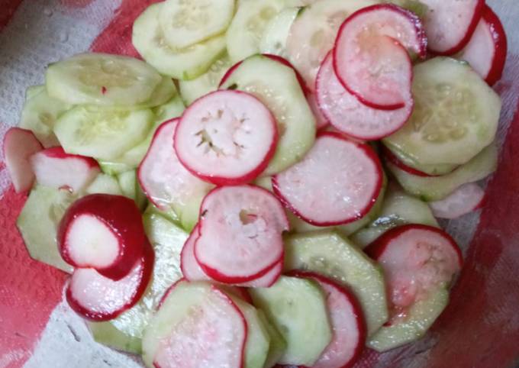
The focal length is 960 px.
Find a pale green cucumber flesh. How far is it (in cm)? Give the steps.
Location: (341, 269)
Opposite edges: (293, 234), (387, 305)
Span in pixels = sqrt((387 - 293)^2 + (305 - 234)^2) = 118 px
Actual span: about 4.2 cm
Depth = focal length * actual span / span in pixels = 960 * 4.2 / 118 = 34.2 cm
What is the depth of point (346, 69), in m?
0.318
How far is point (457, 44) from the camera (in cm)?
34.3
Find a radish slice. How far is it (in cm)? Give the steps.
Location: (331, 182)
Opposite edges: (281, 201), (379, 163)
Span in pixels = sqrt((379 - 281)^2 + (201 - 163)^2) = 105 px
Actual span: about 3.6 cm
Depth = focal length * actual span / span in pixels = 960 * 3.6 / 105 = 32.9 cm
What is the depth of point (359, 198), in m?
0.331
